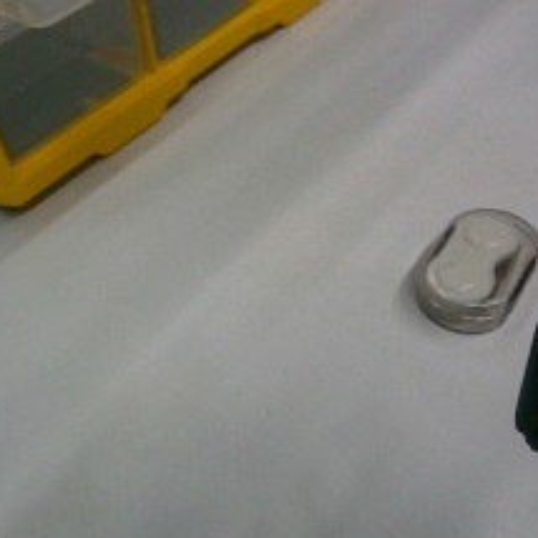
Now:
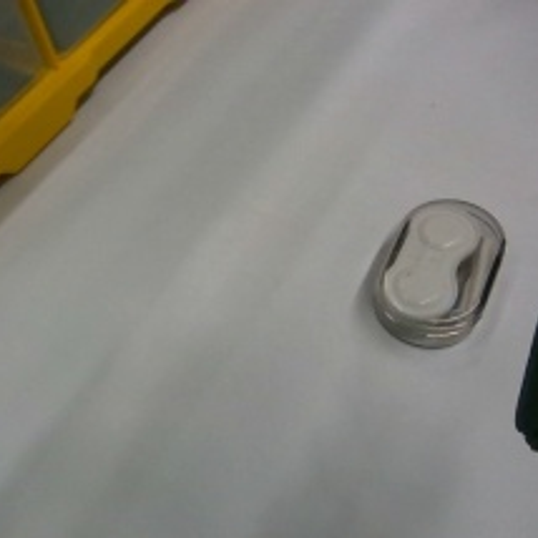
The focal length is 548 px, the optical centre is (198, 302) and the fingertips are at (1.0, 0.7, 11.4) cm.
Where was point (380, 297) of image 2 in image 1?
[423, 283]
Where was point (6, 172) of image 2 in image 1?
[99, 153]
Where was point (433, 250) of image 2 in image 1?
[475, 248]
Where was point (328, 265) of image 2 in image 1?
[378, 256]
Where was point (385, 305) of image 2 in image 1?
[427, 288]
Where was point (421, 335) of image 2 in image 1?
[457, 318]
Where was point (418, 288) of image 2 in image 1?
[458, 277]
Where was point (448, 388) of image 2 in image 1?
[478, 368]
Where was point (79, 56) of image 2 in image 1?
[175, 65]
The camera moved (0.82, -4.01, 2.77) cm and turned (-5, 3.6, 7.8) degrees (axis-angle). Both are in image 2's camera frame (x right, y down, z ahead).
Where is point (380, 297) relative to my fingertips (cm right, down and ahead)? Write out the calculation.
Match in image 1: (423, 283)
Lens distortion: small
Corrected for the turn = (423, 283) rotated by (5, -3.6, -7.8) degrees = (378, 208)
Parallax in y = 208 - 297 = -89 px
Pixels from centre = 208 - 302 = -94 px
Depth = (focal length * move down - pixels from centre * move ahead) / parallax = (548 * (-4.01) - (-94) * 2.77) / (-89) = (-2197.48 - (-260.38)) / (-89) = -1937.1 / (-89) = 21.8 cm
Right of the camera = (x - centre x) * depth / focal length = (380 - 198) * 21.8 / 548 = 7.2 cm
Down from the camera = (y - centre y) * depth / focal length = (297 - 302) * 21.8 / 548 = -0.2 cm
Offset = (right, down, depth) - fingertips = (7.2, -0.2, 21.8) - (1.0, 0.7, 11.4) = (6.2, -0.9, 10.4) cm
Between the fingers? no
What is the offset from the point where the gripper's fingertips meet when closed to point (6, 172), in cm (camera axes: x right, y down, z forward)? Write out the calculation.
Match in image 1: (99, 153)
Lens distortion: small
Corrected for the turn = (99, 153) rotated by (5, -3.6, -7.8) degrees = (36, 116)
Parallax in y = 116 - 172 = -56 px
Pixels from centre = 116 - 302 = -186 px
Depth = (focal length * move down - pixels from centre * move ahead) / parallax = (548 * (-4.01) - (-186) * 2.77) / (-56) = (-2197.48 - (-515.22)) / (-56) = -1682.26 / (-56) = 30.0 cm
Right of the camera = (x - centre x) * depth / focal length = (6 - 198) * 30.0 / 548 = -10.5 cm
Down from the camera = (y - centre y) * depth / focal length = (172 - 302) * 30.0 / 548 = -7.1 cm
Offset = (right, down, depth) - fingertips = (-10.5, -7.1, 30.0) - (1.0, 0.7, 11.4) = (-11.5, -7.8, 18.6) cm
Between the fingers? no
